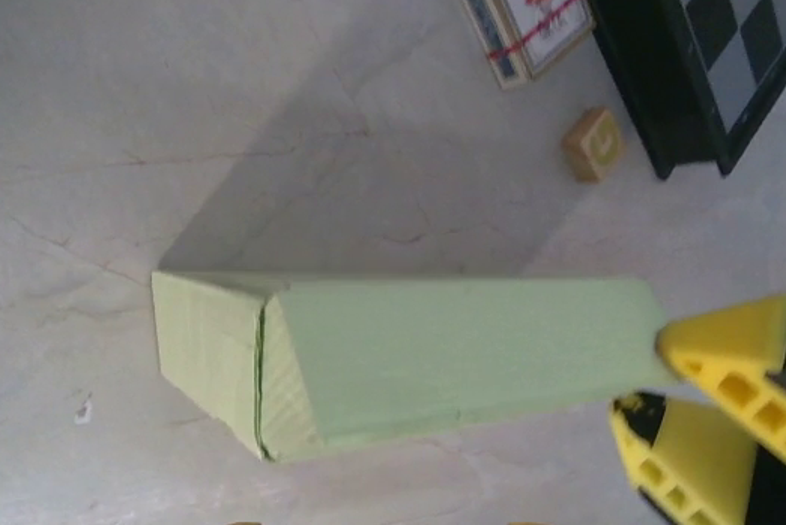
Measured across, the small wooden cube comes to 1.3 in.
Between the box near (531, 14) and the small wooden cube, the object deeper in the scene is the small wooden cube.
